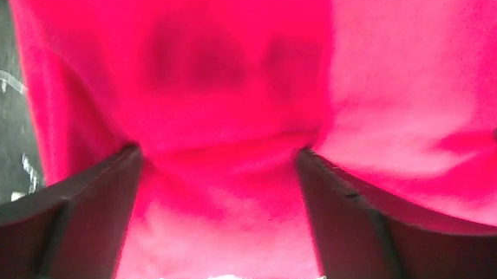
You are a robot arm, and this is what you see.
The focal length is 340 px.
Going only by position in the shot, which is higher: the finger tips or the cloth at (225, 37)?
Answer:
the cloth at (225, 37)
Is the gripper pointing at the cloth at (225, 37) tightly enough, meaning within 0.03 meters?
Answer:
no
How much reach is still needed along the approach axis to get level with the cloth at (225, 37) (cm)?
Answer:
2.6 centimeters
